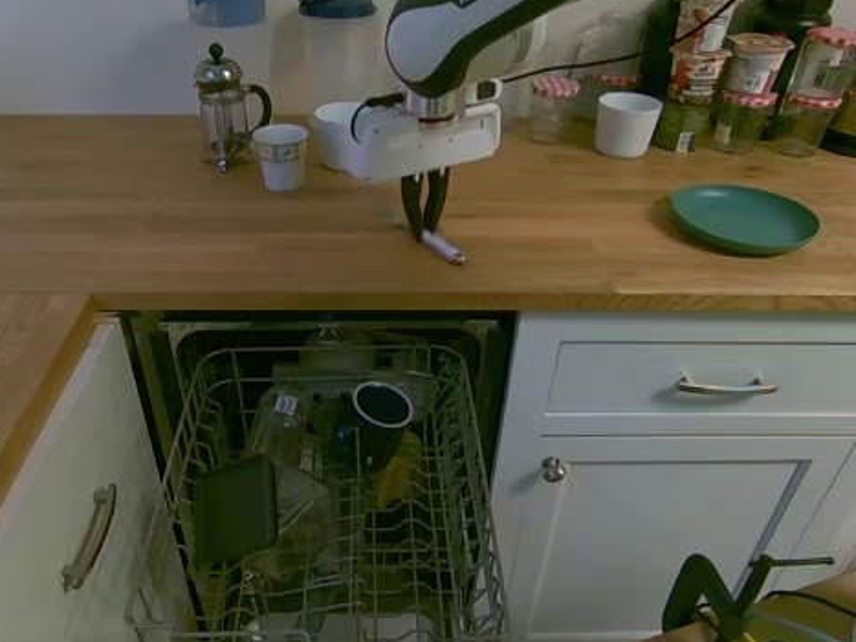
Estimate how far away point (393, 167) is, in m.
0.874
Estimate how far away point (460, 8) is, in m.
0.643
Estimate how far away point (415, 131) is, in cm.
86.4
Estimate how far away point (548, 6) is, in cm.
59.9
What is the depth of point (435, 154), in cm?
89.2
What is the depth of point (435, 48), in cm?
67.1
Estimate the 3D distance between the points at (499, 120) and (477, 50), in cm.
25.3
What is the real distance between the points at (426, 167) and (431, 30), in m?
0.239
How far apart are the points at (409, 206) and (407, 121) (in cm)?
11.3
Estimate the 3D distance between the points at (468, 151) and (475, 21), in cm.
27.7
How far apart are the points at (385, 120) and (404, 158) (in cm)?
5.6
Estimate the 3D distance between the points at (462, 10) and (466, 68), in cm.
5.7
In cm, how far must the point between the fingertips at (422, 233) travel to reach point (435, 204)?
4.6
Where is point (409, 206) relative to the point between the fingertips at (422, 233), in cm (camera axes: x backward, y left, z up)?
4.6, 2.0, 2.7
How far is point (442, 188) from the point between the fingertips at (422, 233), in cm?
6.8
